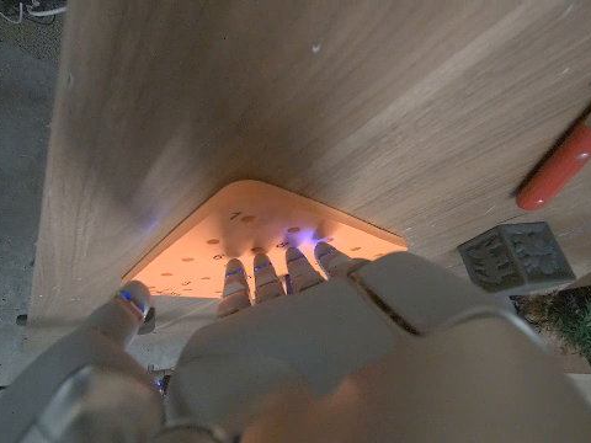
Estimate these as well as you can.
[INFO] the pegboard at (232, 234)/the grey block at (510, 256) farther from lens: grey block
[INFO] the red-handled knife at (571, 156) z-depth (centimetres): 16.8
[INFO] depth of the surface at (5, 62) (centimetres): 69.0
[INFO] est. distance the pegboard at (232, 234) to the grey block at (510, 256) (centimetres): 25.6
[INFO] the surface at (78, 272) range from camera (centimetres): 22.7
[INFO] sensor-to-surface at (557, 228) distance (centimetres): 32.3
